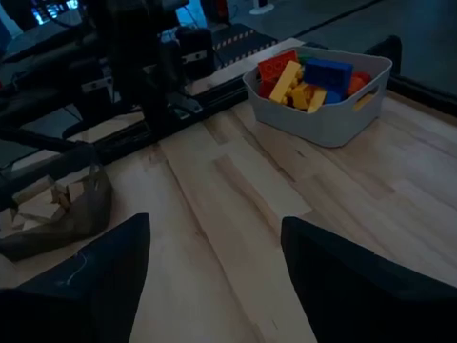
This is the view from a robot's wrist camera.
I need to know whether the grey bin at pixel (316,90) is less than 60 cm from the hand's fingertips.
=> Yes
